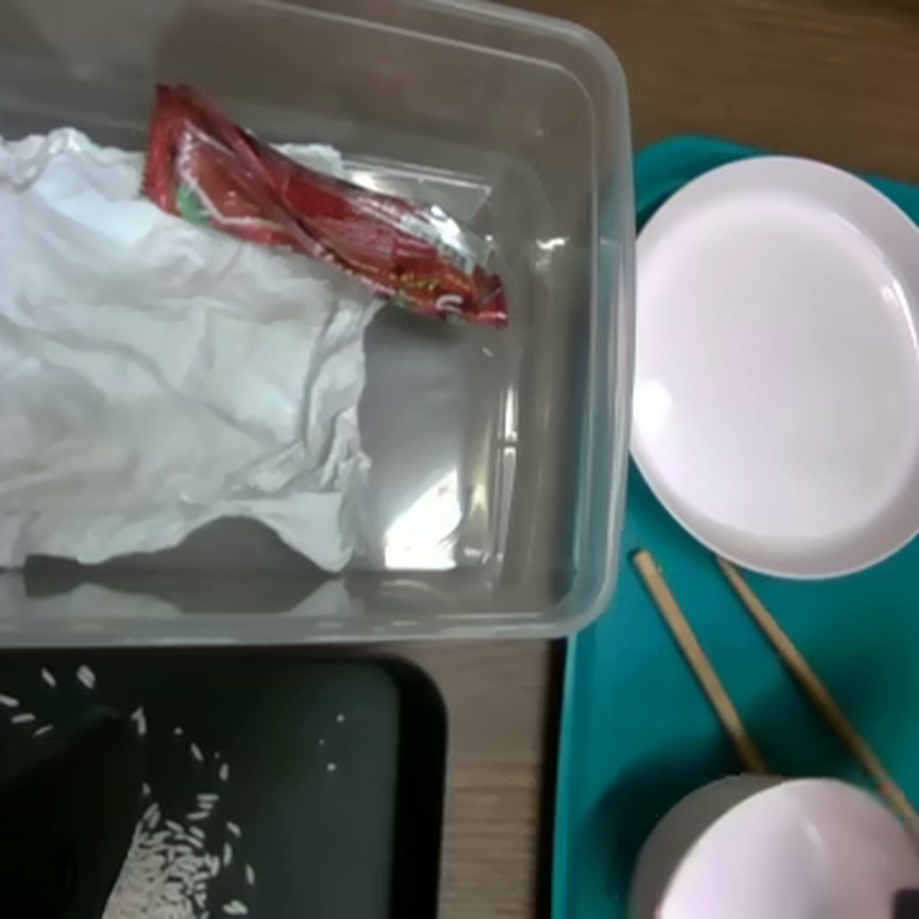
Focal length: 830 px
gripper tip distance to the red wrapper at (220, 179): 9.9 in
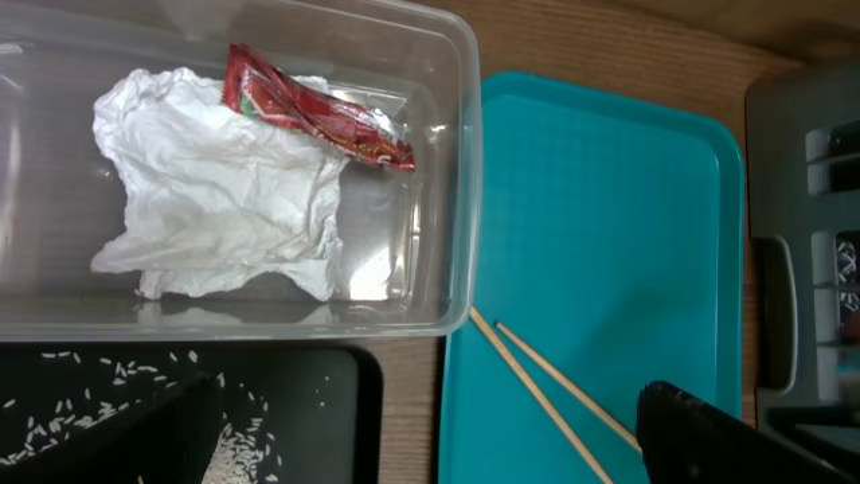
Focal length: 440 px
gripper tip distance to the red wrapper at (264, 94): 9.9 in
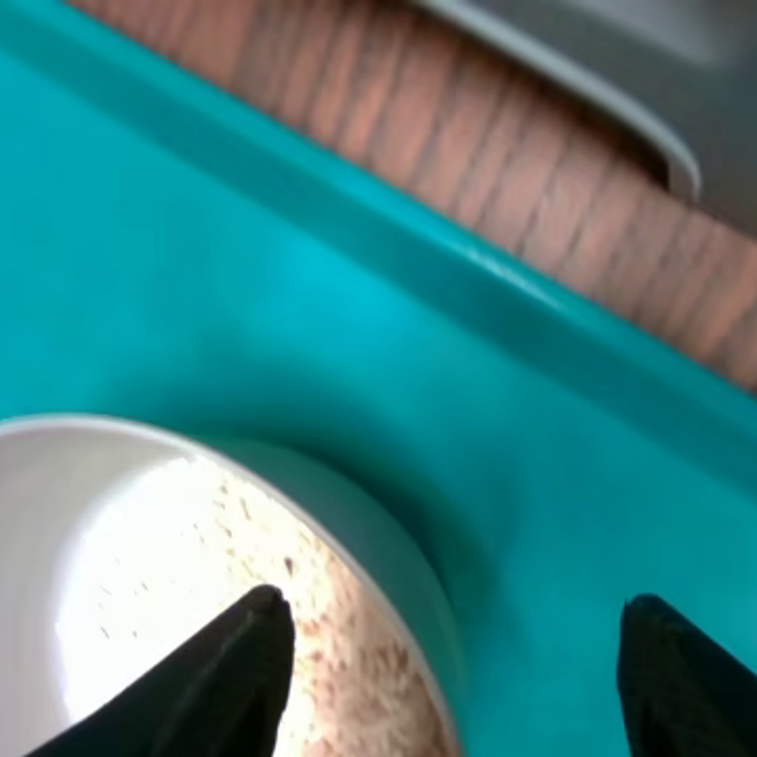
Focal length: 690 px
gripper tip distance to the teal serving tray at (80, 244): 4.7 in
